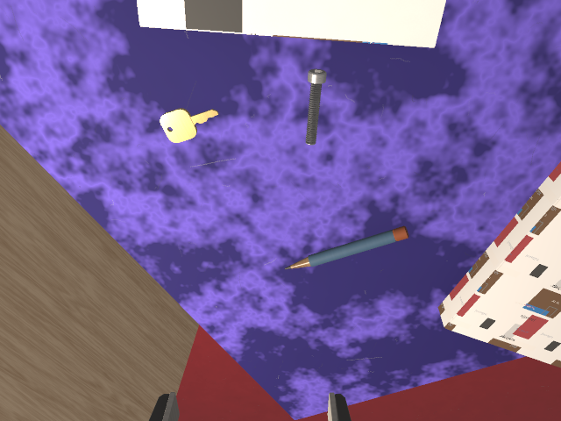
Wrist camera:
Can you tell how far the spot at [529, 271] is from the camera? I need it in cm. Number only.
33.4
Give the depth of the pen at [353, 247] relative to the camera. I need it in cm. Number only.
35.6
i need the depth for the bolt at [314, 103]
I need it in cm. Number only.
29.2
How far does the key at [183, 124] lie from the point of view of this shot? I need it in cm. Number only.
31.6
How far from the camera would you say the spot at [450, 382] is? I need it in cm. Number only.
160.2
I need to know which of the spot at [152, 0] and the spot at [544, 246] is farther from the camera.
spot at [544, 246]
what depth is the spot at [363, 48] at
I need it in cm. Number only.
27.9
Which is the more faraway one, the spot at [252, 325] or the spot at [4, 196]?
spot at [4, 196]
